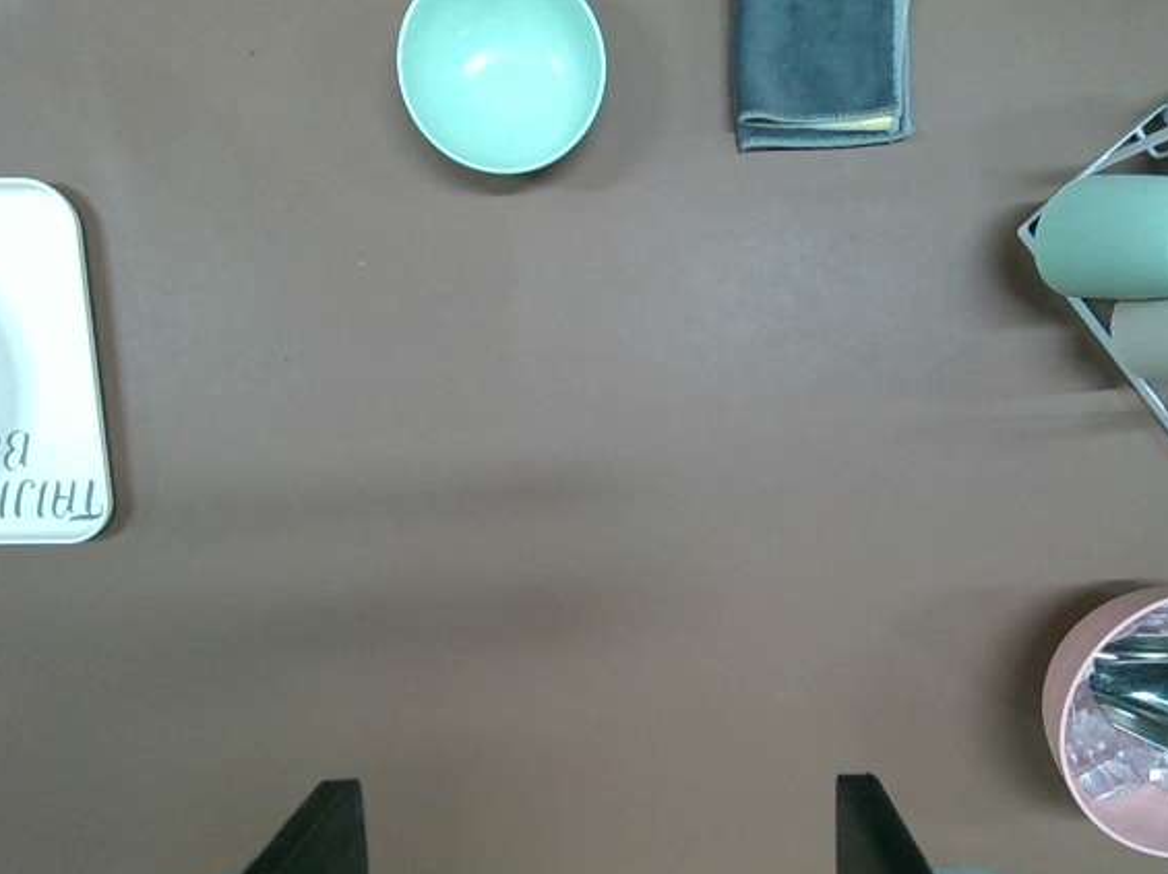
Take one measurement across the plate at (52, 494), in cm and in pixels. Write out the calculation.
True span ≈ 26.2 cm
Opposite edges: (50, 186), (50, 542)
Apparent span = 542 - 186 = 356 px
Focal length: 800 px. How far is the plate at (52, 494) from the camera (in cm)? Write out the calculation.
Distance from the camera = focal length × true span / apparent span = 800 × 26.2 / 356 = 58.9 cm
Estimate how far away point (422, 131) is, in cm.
52.1
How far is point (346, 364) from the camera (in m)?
0.60
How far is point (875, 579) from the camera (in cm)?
62.3
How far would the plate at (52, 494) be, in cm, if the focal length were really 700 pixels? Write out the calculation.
Distance from the camera = focal length × true span / apparent span = 700 × 26.2 / 356 = 51.5 cm
